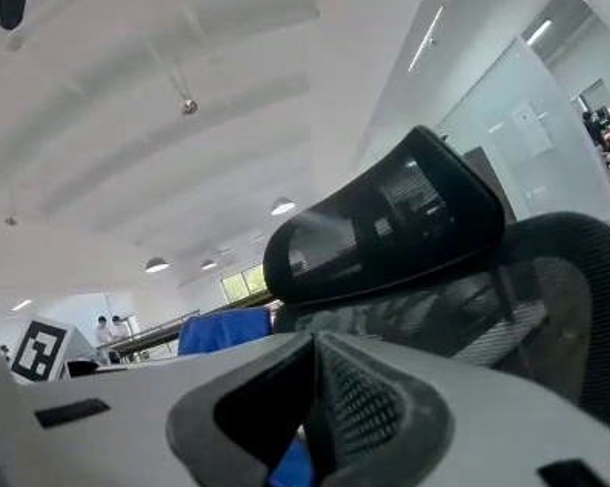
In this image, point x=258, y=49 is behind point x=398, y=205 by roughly 209 cm.
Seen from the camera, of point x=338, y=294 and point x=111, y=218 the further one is point x=111, y=218.
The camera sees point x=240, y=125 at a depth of 362 cm.
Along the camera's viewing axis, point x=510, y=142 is 237 cm out.
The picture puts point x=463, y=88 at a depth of 270 cm.
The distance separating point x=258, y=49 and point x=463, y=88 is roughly 309 cm.
